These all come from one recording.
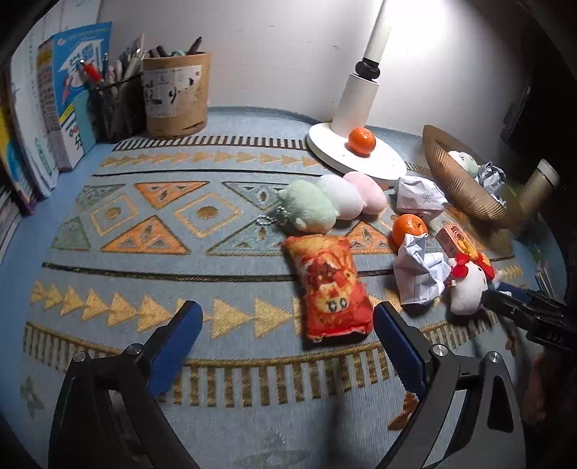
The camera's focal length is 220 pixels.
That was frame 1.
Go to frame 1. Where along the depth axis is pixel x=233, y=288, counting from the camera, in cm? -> Around 14.9 cm
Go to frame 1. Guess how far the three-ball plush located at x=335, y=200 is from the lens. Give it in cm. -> Around 19.1 cm
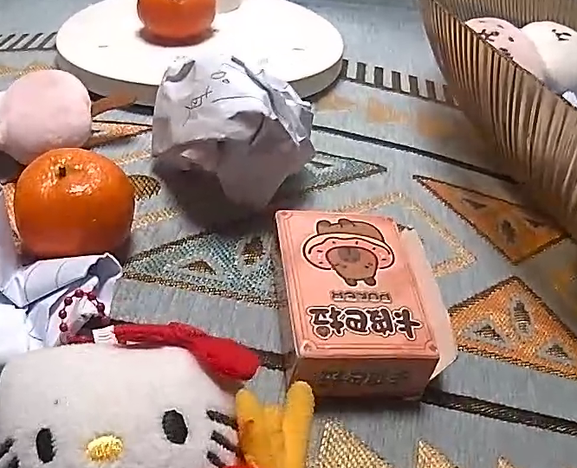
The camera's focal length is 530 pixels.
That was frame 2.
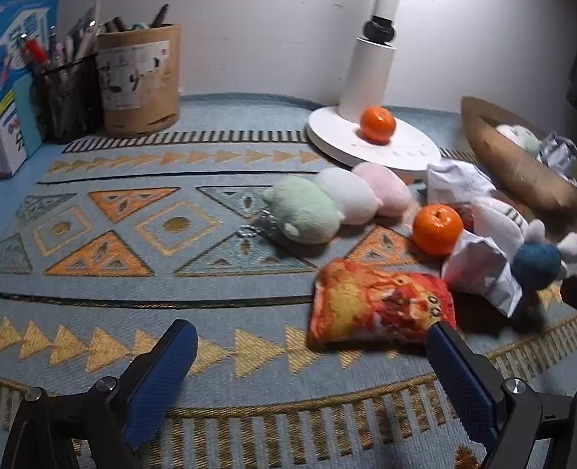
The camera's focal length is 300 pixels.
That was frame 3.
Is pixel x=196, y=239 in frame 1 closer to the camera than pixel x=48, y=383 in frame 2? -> No
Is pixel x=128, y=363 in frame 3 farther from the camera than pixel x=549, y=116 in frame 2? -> No
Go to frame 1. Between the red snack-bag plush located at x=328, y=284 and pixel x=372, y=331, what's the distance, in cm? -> Around 5.4 cm
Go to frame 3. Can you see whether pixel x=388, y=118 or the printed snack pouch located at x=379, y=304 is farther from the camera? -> Pixel x=388, y=118
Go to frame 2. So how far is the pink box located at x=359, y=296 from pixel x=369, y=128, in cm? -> Around 13.0 cm
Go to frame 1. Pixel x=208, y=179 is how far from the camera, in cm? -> Around 21.4 cm
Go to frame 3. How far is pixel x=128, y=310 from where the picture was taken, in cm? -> Around 14.5 cm
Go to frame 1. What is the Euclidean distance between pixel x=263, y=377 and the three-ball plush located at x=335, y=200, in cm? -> Around 15.2 cm
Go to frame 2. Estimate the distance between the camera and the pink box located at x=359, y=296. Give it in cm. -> Around 14.7 cm
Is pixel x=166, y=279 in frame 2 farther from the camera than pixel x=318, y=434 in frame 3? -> Yes
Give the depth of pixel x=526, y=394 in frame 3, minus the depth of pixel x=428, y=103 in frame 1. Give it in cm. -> -26.2 cm
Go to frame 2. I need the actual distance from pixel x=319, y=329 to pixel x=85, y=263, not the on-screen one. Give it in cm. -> Around 6.4 cm
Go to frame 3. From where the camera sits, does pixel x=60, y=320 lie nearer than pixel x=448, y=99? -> Yes
